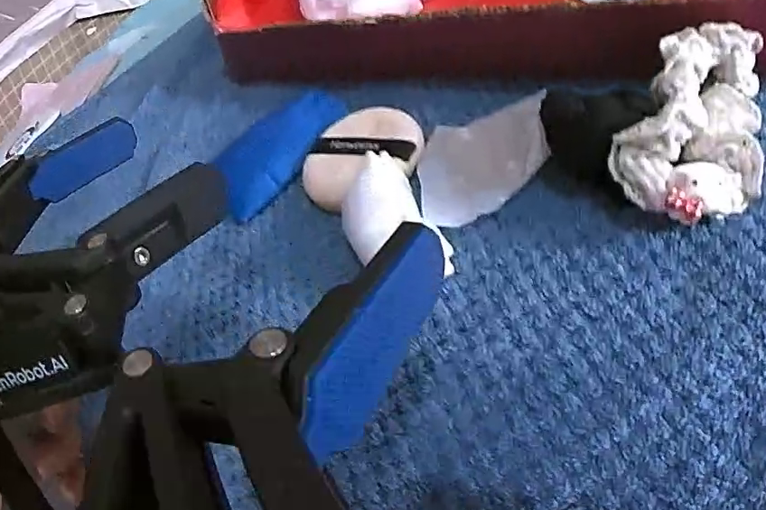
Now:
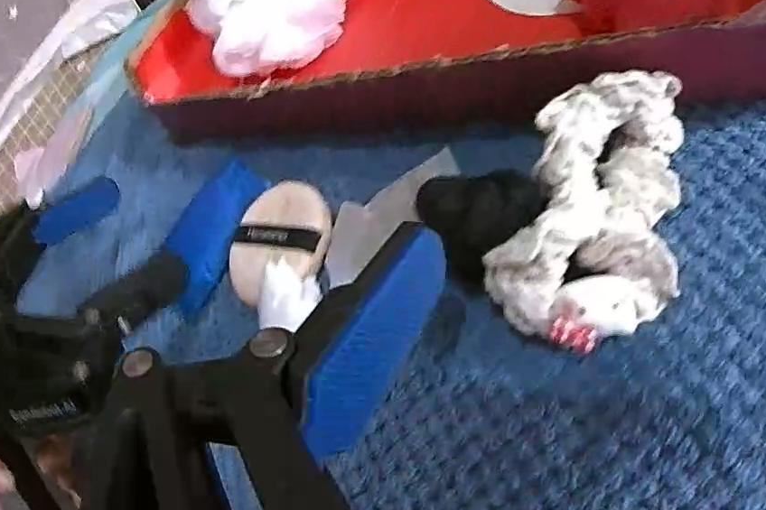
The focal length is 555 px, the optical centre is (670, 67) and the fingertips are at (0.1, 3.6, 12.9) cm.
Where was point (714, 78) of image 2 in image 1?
out of view
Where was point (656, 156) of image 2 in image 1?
[740, 95]
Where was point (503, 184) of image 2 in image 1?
[622, 96]
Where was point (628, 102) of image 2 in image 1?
[727, 45]
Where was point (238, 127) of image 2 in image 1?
[314, 67]
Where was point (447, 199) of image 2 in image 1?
[571, 105]
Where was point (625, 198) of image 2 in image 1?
[720, 116]
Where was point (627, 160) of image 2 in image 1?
[720, 93]
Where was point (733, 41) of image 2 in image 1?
out of view
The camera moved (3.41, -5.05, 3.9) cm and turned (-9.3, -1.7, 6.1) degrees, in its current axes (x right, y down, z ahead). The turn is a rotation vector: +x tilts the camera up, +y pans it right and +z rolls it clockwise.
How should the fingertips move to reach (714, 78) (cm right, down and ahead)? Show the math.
In image 1: out of view, so can't triangulate
Depth by eye ≈ 16.7 cm
Right of the camera = (x - centre x) × depth / focal length = (714 - 670) × 16.7 / 555 = 1.3 cm
Down from the camera = (y - centre y) × depth / focal length = (78 - 67) × 16.7 / 555 = 0.3 cm
Offset = (right, down, depth) - fingertips = (1.3, 0.3, 16.7) - (0.1, 3.6, 12.9) = (1.2, -3.3, 3.8) cm
If I closed now, would that point be between the fingertips? no
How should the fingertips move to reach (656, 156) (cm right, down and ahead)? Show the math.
In image 1: (740, 95)
Lens distortion: small
With the camera's turn undone = (740, 95) rotated by (9.3, 1.7, -6.1) degrees = (755, -4)
Parallax in y = -4 - 156 = -160 px
Pixels from centre = -4 - 67 = -71 px
Depth = (focal length × move down - pixels from centre × move ahead) / parallax = (555 × (-5.05) - (-71) × 3.9) / (-160) = (-2802.75 - (-276.9)) / (-160) = -2525.85 / (-160) = 15.8 cm
Right of the camera = (x - centre x) × depth / focal length = (656 - 670) × 15.8 / 555 = -0.4 cm
Down from the camera = (y - centre y) × depth / focal length = (156 - 67) × 15.8 / 555 = 2.5 cm
Offset = (right, down, depth) - fingertips = (-0.4, 2.5, 15.8) - (0.1, 3.6, 12.9) = (-0.5, -1.1, 2.9) cm
If I closed now, would that point be between the fingertips? no
